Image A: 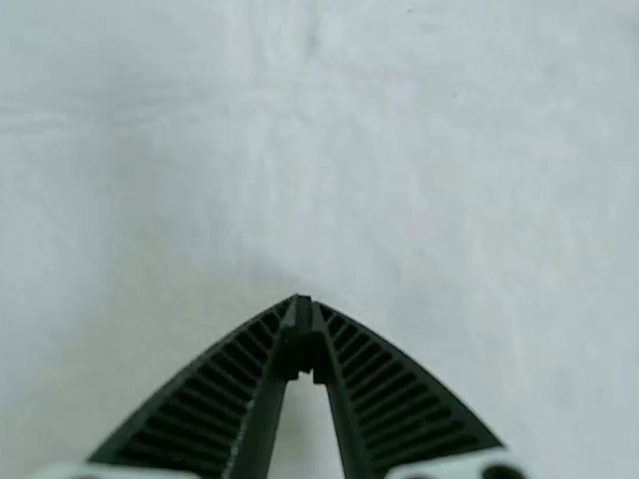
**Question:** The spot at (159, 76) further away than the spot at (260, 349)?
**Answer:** yes

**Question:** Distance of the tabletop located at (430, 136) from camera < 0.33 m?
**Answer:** yes

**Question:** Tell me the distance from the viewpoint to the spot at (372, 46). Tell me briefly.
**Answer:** Around 0.160 m.

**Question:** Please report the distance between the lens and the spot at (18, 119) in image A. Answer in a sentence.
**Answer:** Its depth is about 0.191 m.

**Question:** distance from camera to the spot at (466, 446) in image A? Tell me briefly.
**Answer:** Looks like 0.084 m.

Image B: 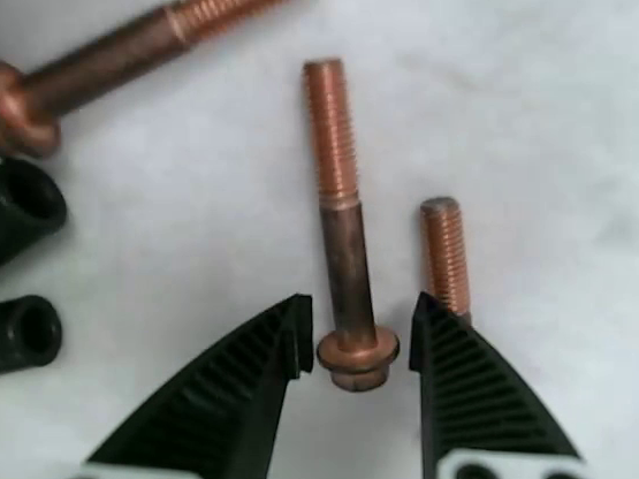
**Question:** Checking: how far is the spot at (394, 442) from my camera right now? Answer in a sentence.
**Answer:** I'd estimate 0.156 m.

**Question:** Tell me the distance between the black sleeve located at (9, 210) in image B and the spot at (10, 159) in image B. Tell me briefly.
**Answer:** Close to 0.011 m.

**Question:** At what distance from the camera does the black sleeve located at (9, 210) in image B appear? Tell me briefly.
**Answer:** Close to 0.116 m.

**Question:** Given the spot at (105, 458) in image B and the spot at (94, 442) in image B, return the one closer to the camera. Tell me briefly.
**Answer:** Going with the spot at (105, 458) in image B.

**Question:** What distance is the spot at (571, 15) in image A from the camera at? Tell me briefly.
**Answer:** About 0.146 m from the camera.

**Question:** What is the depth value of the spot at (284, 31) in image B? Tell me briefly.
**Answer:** About 0.114 m from the camera.

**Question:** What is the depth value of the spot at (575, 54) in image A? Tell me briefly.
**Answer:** Approximately 0.144 m.

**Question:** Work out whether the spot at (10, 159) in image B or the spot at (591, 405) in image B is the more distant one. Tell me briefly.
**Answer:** Probably the spot at (591, 405) in image B.

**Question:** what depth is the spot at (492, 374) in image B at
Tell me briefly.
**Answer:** About 0.101 m.

